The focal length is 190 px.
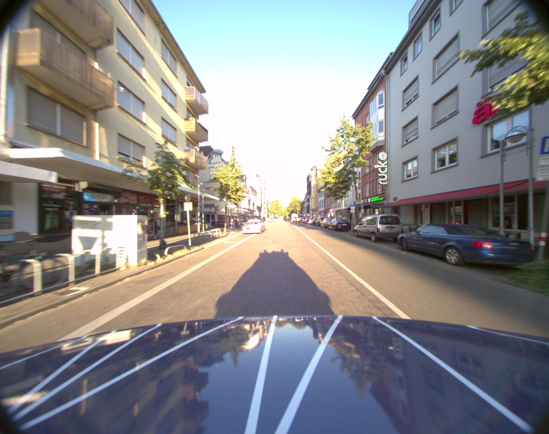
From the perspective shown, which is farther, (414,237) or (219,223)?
(219,223)

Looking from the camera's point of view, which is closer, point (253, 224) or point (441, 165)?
point (441, 165)

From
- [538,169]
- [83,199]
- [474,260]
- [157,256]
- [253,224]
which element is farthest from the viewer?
[253,224]

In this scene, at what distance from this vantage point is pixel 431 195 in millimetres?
13442

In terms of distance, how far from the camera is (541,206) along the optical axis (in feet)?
24.9

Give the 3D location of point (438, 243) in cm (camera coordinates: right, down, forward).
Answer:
(591, 88, 699)

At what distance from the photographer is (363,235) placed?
1372cm

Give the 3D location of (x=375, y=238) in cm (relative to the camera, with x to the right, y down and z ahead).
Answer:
(623, 123, 1198)

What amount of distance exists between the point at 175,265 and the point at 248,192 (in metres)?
39.4

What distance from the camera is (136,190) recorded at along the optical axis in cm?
1258

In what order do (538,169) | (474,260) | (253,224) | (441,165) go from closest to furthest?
(538,169), (474,260), (441,165), (253,224)

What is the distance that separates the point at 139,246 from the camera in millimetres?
6238

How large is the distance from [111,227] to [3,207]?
4362 mm

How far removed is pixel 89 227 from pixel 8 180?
249 cm

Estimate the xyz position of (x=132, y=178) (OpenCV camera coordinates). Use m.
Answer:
(-7.39, -2.10, 9.92)

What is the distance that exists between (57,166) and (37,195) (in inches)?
54.3

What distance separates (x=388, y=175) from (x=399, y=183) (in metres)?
2.05

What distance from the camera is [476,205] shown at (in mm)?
10206

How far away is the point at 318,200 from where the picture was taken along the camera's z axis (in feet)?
191

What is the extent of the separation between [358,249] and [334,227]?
11.9 m

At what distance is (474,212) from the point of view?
10356 millimetres

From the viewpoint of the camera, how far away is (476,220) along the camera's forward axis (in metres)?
10.2

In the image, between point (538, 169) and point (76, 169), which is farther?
point (76, 169)
